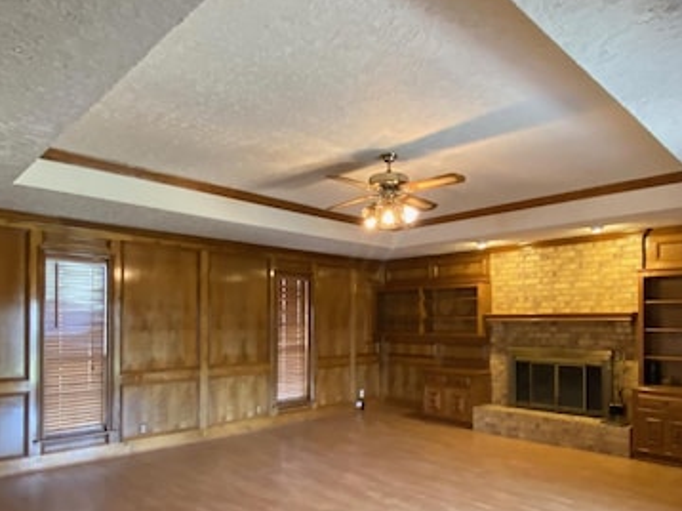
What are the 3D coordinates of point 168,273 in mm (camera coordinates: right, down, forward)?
(-2112, 265, 6379)

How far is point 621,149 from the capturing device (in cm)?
404

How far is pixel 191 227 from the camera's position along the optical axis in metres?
6.06

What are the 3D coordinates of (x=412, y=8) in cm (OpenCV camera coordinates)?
(31, -104, 234)

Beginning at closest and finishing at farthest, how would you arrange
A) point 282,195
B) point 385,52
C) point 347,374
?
point 385,52
point 282,195
point 347,374

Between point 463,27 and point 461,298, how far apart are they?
6195 millimetres

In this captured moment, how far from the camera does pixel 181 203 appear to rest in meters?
5.23

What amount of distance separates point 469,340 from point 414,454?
271cm

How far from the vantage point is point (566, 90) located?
3068 millimetres

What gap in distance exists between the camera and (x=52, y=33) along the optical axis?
201cm

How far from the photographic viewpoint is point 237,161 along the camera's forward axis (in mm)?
4480

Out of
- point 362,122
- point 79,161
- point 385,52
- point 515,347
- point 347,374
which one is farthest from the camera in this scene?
point 347,374

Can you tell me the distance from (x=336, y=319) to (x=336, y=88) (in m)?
5.76

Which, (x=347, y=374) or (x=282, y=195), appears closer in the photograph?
(x=282, y=195)

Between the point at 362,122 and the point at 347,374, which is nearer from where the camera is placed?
the point at 362,122

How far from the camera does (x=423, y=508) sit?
3945 millimetres

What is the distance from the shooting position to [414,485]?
14.9ft

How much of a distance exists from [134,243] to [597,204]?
5.10 meters

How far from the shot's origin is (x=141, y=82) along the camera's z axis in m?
3.07

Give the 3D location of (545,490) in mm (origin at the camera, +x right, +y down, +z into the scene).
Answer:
(1841, 2121, 4347)

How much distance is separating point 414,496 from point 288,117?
10.6 ft

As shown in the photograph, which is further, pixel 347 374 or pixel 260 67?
pixel 347 374

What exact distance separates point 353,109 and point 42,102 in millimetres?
1717
